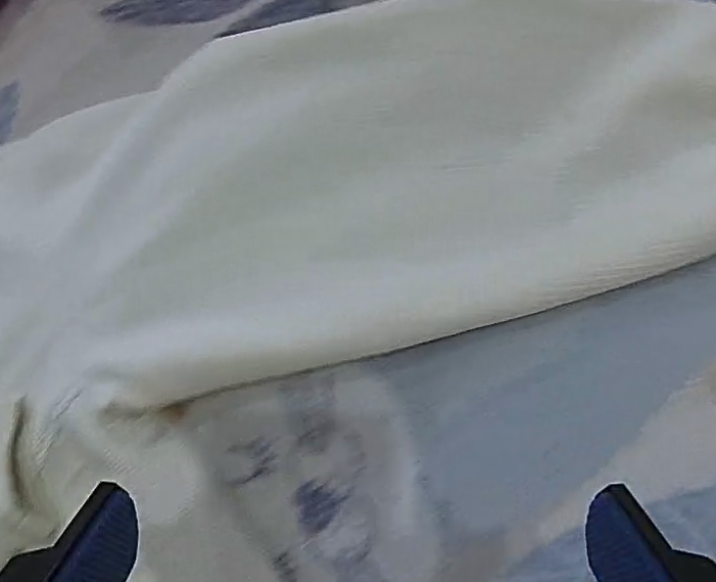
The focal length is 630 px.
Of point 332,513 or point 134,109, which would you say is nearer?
point 332,513

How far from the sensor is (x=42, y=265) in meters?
0.386

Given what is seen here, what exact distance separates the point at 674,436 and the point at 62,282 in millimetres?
372

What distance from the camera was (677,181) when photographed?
0.301 meters

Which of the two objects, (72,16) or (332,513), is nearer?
(332,513)

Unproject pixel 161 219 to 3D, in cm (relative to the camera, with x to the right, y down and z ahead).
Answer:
(-11.7, -4.3, 36.1)

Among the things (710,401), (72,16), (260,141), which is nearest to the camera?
(710,401)

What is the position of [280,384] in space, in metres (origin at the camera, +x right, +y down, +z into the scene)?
(-0.043, 0.051, 0.341)

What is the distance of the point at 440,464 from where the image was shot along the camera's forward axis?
12.20 inches

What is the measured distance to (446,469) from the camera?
0.308 m

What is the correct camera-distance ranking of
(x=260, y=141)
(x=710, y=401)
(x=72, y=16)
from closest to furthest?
1. (x=710, y=401)
2. (x=260, y=141)
3. (x=72, y=16)

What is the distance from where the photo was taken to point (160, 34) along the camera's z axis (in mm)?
428

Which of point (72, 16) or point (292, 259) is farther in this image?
point (72, 16)

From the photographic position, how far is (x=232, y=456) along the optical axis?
338 millimetres

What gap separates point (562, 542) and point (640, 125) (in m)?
0.221

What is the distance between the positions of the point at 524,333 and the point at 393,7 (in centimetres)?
19.3

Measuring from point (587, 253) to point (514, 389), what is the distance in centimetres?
8.0

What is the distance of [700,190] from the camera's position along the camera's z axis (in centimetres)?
29.6

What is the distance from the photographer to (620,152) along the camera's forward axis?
0.308 m

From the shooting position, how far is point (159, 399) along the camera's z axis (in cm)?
33.1

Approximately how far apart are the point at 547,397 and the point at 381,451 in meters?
0.090

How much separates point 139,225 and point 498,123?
218mm

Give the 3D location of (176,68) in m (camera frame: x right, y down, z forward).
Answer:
(-0.129, -0.160, 0.416)
